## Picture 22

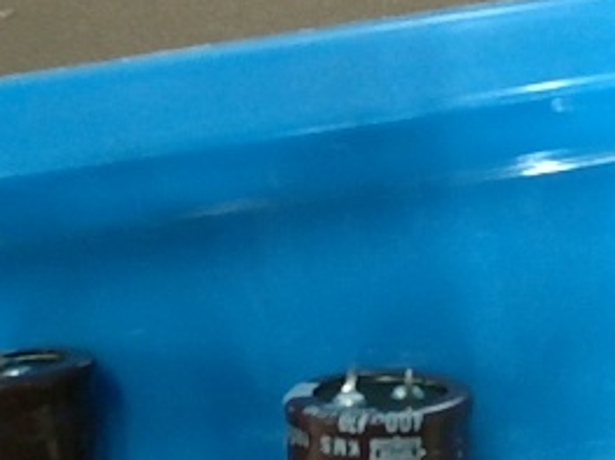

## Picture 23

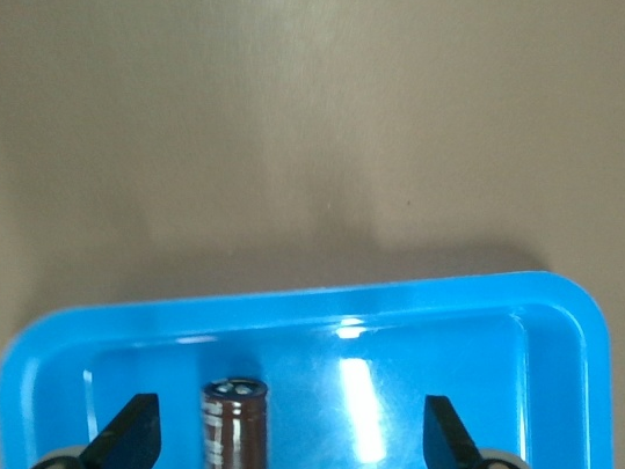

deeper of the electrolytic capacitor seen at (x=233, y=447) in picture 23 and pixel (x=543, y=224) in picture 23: pixel (x=543, y=224) in picture 23
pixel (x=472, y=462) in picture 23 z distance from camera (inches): 4.3
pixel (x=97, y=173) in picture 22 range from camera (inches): 5.5
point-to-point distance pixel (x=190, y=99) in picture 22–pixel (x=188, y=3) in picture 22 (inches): 1.5
